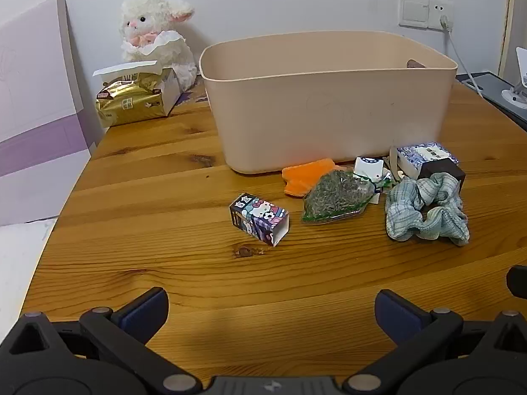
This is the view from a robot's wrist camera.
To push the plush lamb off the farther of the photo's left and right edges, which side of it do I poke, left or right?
left
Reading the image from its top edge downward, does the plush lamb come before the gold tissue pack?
yes
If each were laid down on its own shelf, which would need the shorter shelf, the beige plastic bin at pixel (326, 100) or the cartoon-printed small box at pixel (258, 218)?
the cartoon-printed small box
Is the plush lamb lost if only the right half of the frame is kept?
yes
